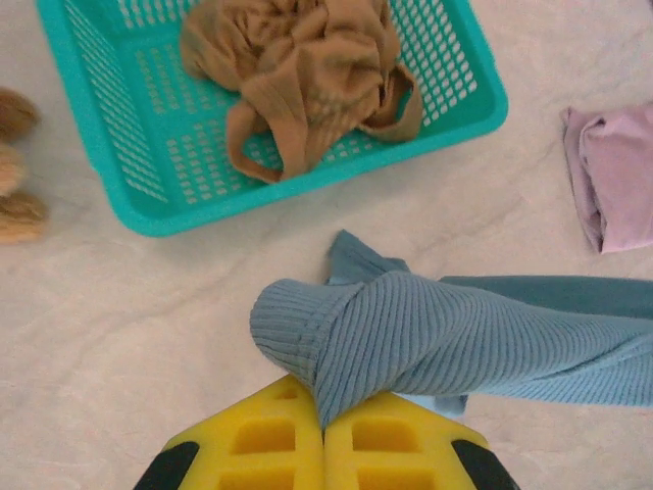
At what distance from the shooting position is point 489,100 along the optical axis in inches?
14.47

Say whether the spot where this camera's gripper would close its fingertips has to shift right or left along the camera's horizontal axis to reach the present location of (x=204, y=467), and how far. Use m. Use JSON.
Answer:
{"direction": "left", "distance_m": 0.017}

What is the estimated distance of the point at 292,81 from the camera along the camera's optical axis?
347 mm

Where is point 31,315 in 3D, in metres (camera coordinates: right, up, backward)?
(-0.255, -0.061, -0.348)

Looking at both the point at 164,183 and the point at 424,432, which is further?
the point at 164,183

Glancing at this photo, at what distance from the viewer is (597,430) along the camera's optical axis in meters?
0.447

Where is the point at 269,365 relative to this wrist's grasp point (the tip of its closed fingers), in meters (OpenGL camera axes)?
(-0.050, -0.080, -0.293)

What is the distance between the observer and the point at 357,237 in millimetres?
425

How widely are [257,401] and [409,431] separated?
0.028 meters

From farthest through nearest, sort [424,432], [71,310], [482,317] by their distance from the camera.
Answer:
1. [71,310]
2. [482,317]
3. [424,432]

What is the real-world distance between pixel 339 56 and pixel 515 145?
26.4 centimetres

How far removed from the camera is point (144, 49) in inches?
15.95

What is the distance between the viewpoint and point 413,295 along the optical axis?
8.8 cm

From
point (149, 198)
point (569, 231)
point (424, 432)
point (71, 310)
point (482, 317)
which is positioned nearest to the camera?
point (424, 432)

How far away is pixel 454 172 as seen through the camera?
46.4cm

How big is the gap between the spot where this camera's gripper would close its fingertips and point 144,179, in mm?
303

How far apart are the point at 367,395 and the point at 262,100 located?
0.324 m

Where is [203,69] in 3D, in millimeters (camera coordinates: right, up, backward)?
(-116, 174, -393)

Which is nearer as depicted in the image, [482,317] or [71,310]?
[482,317]

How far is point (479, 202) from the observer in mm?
465

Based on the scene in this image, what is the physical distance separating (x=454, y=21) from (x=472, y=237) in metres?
0.222

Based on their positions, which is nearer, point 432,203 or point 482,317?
point 482,317

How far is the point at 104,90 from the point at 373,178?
267mm

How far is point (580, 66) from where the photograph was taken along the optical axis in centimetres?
53.3

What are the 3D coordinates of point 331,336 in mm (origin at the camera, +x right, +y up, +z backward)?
(2, -17, -78)

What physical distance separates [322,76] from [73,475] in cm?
40.4

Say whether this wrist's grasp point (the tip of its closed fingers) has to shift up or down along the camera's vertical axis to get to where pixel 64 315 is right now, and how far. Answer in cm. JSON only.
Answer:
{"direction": "down", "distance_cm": 2.7}
